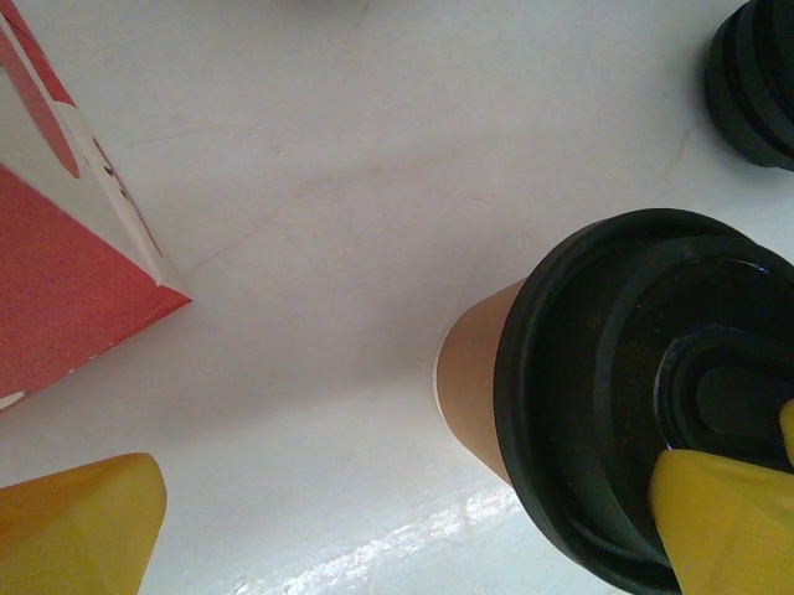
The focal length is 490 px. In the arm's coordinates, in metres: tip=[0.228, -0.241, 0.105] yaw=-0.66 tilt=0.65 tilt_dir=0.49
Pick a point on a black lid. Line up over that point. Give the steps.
Black lid: at (646, 343)
Going straight down, the gripper lands at: (333, 424)
Error right in the image ≈ 0.047 m
Error up in the image ≈ 0.025 m
Image right, in the arm's axes = (cos(yaw), sin(yaw)) = (cos(-0.66), sin(-0.66)) = (0.790, -0.613)
Image up, in the arm's axes = (-sin(yaw), cos(yaw)) = (0.613, 0.790)
Move = error right · image right + error up · image up = 0.047 · (0.790, -0.613) + 0.025 · (0.613, 0.790) = (0.052, -0.009) m
Target = tip + move = (0.228, -0.241) + (0.052, -0.009) = (0.280, -0.250) m
Distance to move = √(0.052² + (-0.009)²) = 0.053 m
Lined up before moving (within 0.02 m)? 0.053 ≥ 0.02, so no
